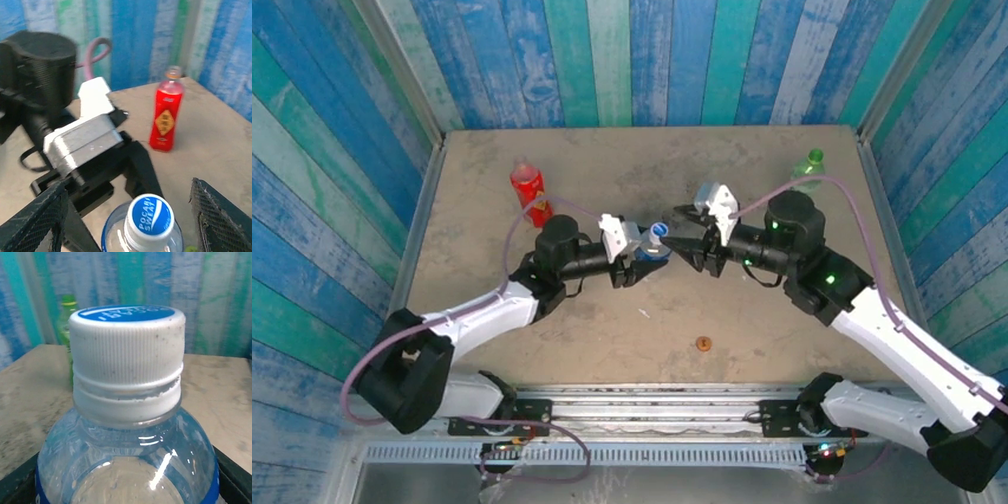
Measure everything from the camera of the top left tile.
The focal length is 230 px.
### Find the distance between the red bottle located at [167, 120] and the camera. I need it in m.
0.50 m or so.

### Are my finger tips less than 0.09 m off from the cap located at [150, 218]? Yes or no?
Yes.

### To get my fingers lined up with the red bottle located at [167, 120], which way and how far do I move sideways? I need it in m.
Maybe 0.09 m to the right.

